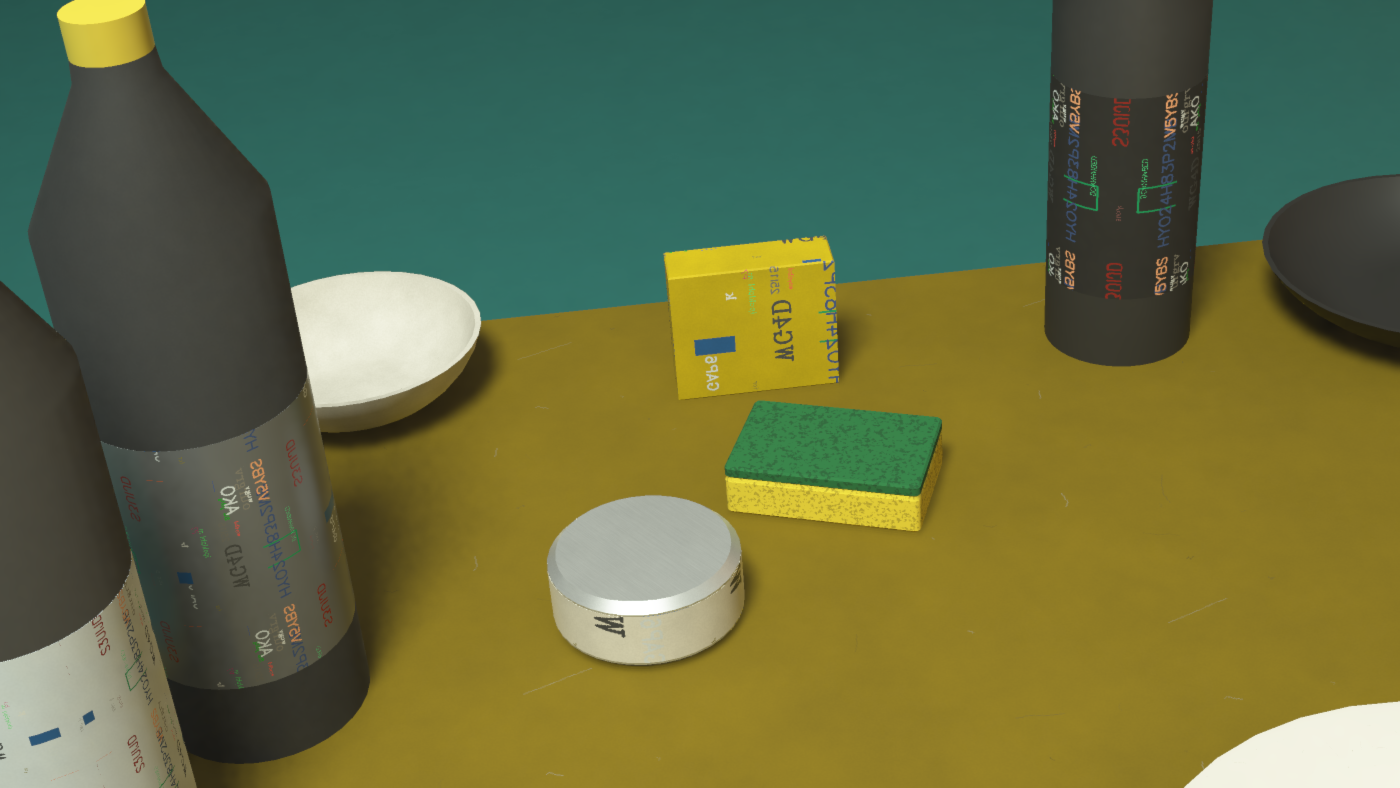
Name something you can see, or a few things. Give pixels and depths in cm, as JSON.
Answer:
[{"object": "can", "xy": [646, 580], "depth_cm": 84.6}, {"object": "box", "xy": [752, 317], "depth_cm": 100.8}]

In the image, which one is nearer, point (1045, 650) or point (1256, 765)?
point (1256, 765)

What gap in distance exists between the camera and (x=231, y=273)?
0.71 m

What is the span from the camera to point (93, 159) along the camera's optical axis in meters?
0.69

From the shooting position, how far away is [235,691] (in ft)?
2.62

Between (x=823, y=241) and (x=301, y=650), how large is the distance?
0.36 m

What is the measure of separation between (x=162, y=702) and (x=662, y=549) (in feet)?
0.79

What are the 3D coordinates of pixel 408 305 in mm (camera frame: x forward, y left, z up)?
(1089, 160, 48)

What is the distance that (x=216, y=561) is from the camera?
76.3 cm

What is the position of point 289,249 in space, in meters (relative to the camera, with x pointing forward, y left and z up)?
(2.538, 0.524, 0.184)

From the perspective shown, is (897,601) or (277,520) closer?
(277,520)

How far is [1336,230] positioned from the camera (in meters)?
1.10

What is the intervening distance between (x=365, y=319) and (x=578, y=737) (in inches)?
14.02

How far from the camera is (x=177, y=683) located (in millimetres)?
803

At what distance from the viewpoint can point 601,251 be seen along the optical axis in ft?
8.12

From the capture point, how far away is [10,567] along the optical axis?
622 mm

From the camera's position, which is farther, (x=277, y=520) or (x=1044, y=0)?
(x=1044, y=0)

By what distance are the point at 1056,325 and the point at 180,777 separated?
1.722 ft
